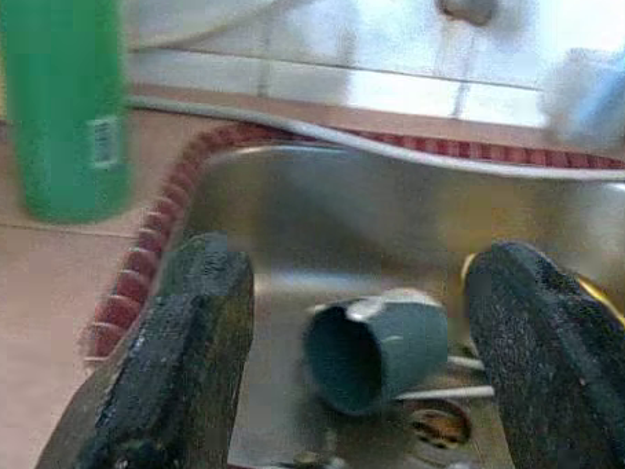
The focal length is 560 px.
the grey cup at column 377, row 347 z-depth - 15 in
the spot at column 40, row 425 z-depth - 7 in
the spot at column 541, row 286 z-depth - 3 in
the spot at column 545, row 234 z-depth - 20 in
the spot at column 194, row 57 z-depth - 20 in
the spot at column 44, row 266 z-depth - 11 in
